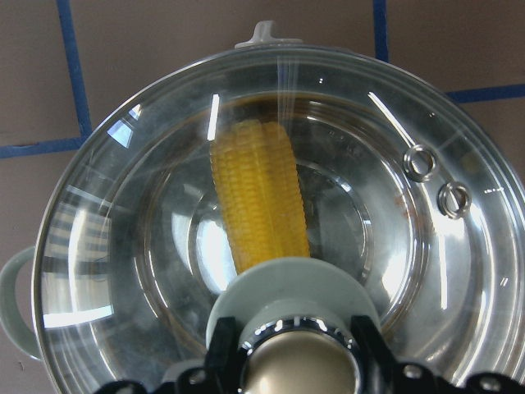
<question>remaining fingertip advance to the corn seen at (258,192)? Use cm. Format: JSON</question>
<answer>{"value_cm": 6.2}</answer>
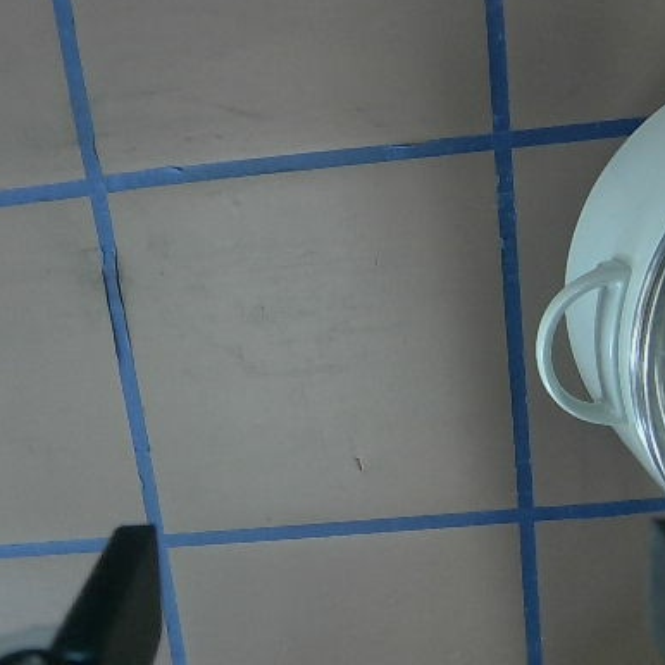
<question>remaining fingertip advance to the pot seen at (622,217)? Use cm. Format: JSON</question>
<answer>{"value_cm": 21.9}</answer>
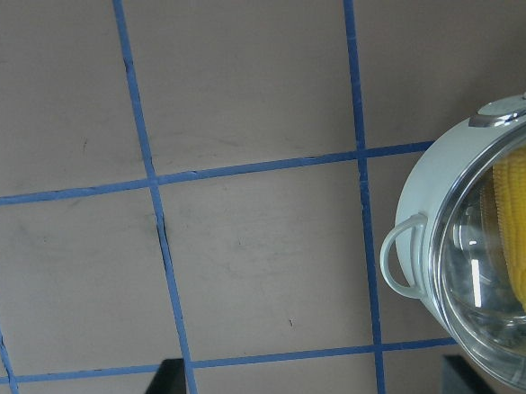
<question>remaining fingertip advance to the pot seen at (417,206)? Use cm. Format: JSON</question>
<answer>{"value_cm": 22.5}</answer>
